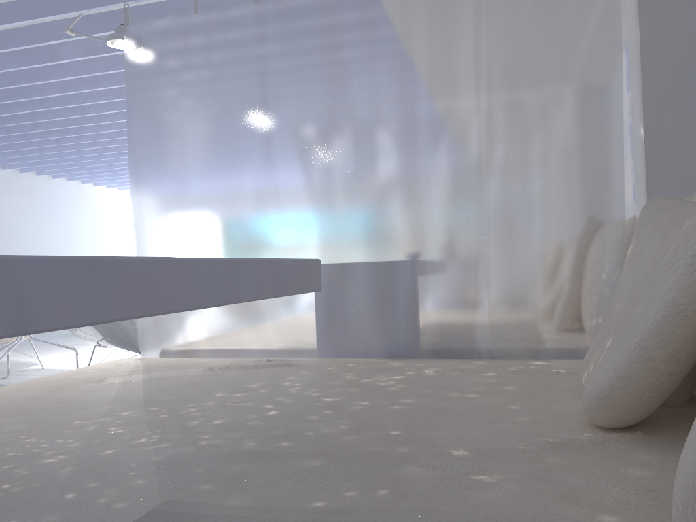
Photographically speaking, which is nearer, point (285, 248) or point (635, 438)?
point (635, 438)

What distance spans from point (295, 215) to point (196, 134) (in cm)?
57

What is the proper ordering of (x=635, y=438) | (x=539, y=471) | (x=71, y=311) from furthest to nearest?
(x=635, y=438) > (x=539, y=471) > (x=71, y=311)

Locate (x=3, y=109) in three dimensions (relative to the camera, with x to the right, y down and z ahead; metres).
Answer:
(-3.56, -1.57, 6.23)

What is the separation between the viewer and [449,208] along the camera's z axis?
2.23 metres

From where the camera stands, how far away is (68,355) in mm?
5794

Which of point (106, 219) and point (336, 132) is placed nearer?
point (336, 132)

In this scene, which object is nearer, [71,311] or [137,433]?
[71,311]

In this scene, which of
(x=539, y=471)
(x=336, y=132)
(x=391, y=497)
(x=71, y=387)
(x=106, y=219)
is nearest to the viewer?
(x=391, y=497)

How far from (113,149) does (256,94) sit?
659 cm

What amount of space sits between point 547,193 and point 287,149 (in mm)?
1009

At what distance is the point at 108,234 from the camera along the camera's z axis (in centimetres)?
1161

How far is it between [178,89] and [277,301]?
100cm

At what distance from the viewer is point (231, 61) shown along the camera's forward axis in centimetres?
251

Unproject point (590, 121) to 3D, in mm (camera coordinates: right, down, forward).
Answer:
(853, -492, 2123)

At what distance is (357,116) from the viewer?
235cm

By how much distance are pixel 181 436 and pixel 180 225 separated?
1.51m

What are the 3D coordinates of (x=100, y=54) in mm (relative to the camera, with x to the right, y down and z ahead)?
(-1919, -1603, 4669)

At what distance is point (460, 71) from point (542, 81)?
301mm

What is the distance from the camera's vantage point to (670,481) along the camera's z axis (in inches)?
34.0

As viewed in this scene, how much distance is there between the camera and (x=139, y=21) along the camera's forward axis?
262 cm

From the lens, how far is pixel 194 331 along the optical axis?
8.31ft

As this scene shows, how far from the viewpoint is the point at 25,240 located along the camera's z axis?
9653 millimetres
